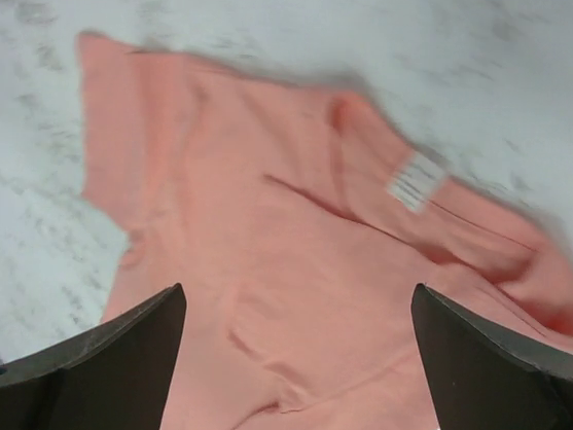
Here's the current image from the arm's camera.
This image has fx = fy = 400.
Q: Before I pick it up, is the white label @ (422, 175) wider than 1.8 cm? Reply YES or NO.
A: YES
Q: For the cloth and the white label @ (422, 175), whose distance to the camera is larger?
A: cloth
